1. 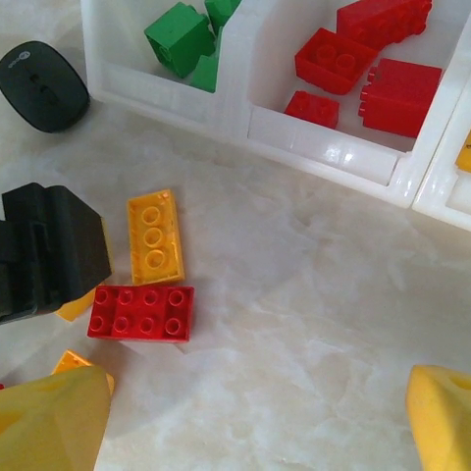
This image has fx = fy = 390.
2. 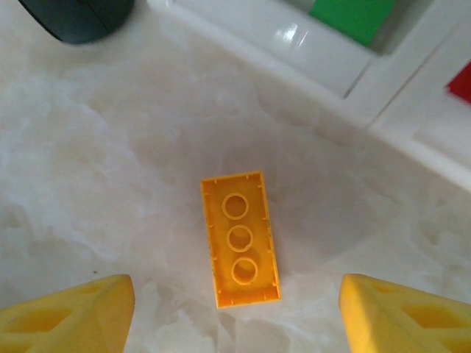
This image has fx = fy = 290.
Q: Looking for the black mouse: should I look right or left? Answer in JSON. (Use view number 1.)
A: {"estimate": "left"}
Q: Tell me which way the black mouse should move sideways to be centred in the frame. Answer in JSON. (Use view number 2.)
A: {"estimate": "right"}
